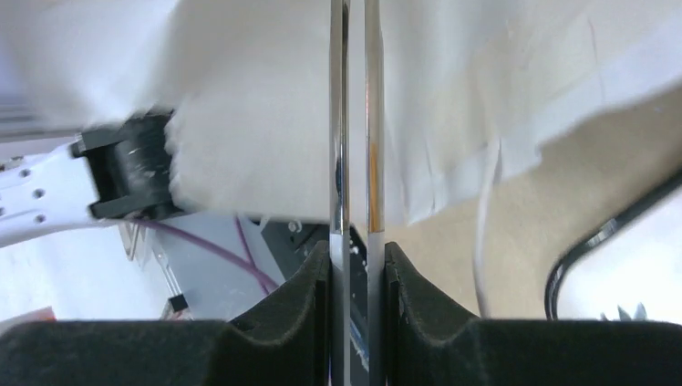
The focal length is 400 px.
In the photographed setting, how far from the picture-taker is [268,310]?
0.083 m

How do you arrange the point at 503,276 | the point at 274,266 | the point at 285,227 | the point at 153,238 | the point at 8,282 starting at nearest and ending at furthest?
the point at 503,276
the point at 285,227
the point at 274,266
the point at 153,238
the point at 8,282

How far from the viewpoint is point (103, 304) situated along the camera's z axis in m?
2.153

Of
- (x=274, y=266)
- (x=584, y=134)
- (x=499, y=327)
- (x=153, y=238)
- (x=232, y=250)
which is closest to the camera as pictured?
(x=499, y=327)

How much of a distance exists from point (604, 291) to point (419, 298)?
0.151 m

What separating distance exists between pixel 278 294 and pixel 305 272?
1.5 centimetres

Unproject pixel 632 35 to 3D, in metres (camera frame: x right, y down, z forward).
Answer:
(0.113, -0.061, 0.146)

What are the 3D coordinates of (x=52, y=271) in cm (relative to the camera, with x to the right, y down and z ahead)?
(-157.4, 43.0, 220.1)

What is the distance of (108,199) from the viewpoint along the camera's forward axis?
296 millimetres

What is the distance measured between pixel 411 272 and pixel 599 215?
5.23 inches

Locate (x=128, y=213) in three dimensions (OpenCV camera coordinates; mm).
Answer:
(-154, 15, 293)

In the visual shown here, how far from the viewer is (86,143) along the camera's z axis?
292mm

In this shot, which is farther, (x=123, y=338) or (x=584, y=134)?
(x=584, y=134)

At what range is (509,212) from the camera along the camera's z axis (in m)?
0.222

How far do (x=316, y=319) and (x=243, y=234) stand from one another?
42.5cm

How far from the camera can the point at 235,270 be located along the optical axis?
0.529m

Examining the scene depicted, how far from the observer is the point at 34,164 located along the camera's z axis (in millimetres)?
293

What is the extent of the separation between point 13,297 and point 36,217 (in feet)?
8.103

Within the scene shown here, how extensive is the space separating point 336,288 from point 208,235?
1.633 ft

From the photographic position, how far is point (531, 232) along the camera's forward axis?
0.214 m

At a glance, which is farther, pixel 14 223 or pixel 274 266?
pixel 274 266

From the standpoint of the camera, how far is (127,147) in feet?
0.969

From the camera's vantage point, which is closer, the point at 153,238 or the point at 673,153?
the point at 673,153
